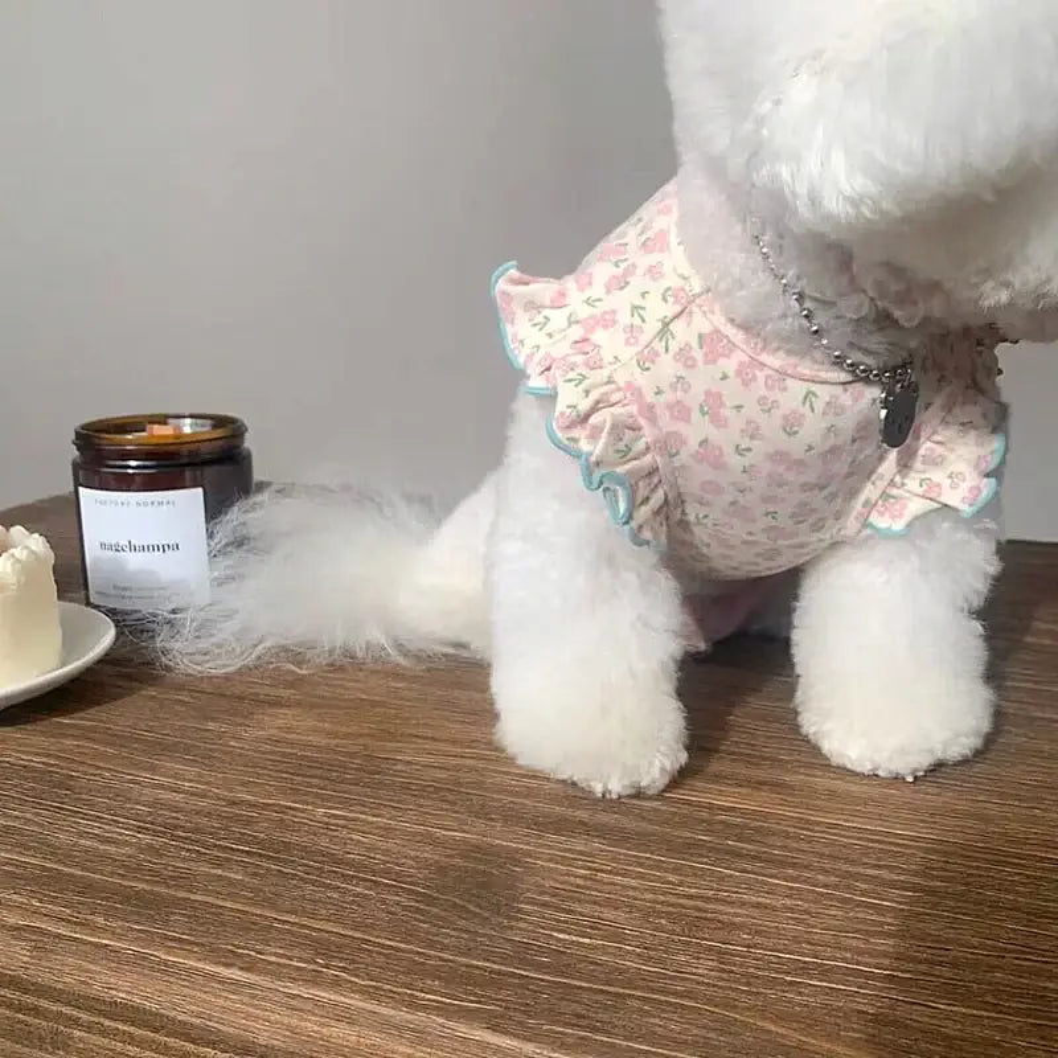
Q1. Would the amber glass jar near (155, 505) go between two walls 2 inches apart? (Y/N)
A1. N

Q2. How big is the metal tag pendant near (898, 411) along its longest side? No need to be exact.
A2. 1 inch.

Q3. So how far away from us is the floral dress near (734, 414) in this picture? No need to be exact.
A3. About 28 inches.

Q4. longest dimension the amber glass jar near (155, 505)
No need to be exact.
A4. 4 inches end to end.

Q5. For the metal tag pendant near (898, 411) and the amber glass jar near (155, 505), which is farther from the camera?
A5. It's the amber glass jar.

